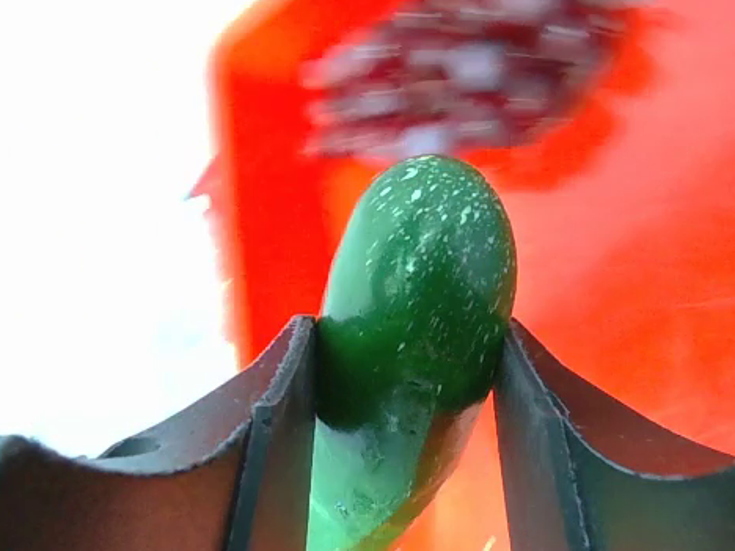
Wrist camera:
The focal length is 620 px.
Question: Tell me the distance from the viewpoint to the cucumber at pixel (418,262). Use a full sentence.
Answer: From the viewpoint of this photo, the cucumber at pixel (418,262) is 116 mm away.

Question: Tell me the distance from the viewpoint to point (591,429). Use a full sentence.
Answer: From the viewpoint of this photo, point (591,429) is 79 mm away.

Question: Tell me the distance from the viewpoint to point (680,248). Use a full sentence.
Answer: From the viewpoint of this photo, point (680,248) is 222 mm away.

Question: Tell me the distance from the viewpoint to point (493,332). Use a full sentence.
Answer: From the viewpoint of this photo, point (493,332) is 123 mm away.

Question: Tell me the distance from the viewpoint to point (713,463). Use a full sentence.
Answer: From the viewpoint of this photo, point (713,463) is 65 mm away.

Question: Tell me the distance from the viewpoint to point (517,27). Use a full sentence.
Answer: From the viewpoint of this photo, point (517,27) is 217 mm away.

